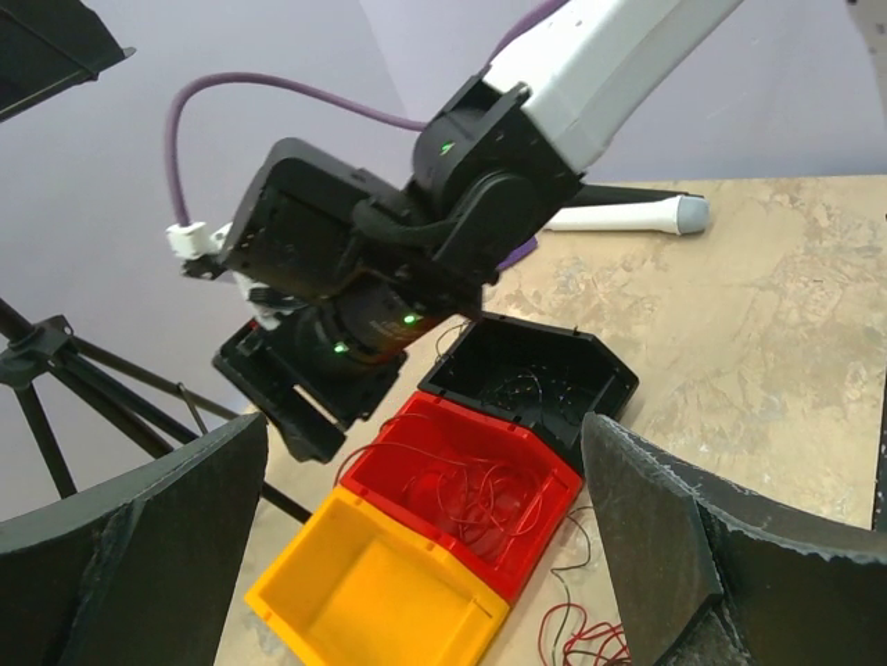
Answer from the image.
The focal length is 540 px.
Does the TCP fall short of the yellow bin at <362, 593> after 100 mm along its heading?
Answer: No
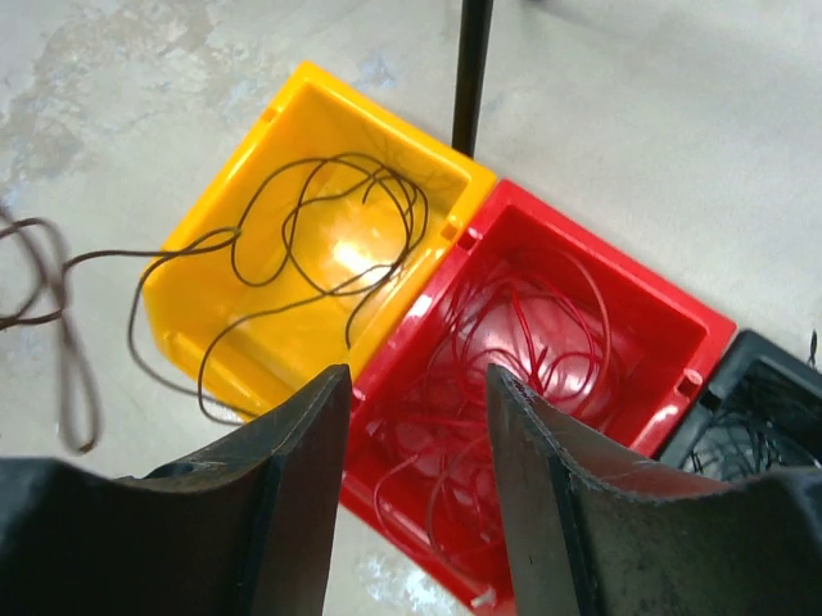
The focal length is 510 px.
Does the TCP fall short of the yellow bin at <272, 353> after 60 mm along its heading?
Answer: Yes
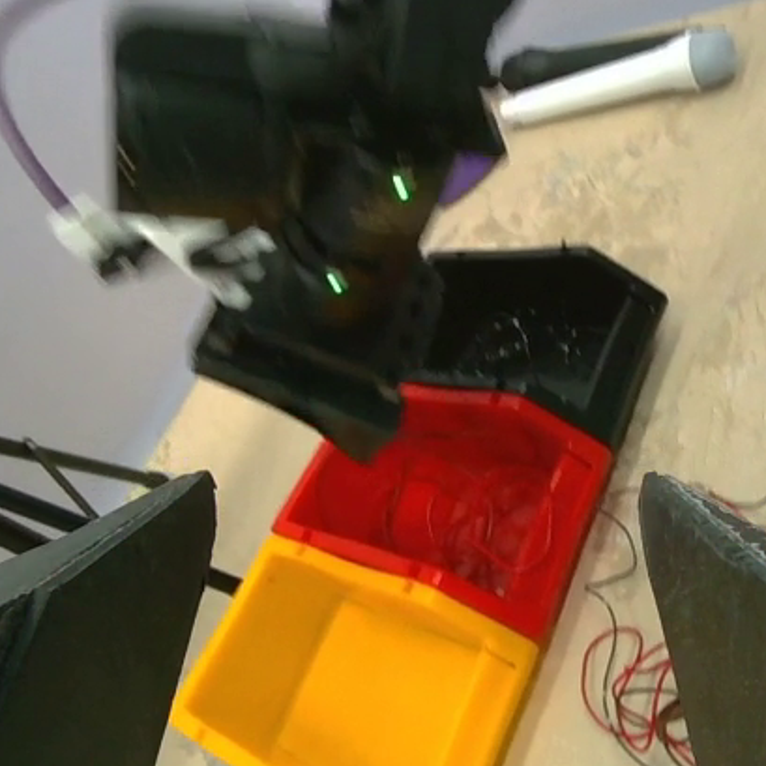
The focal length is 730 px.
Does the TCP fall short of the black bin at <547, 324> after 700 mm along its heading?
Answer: No
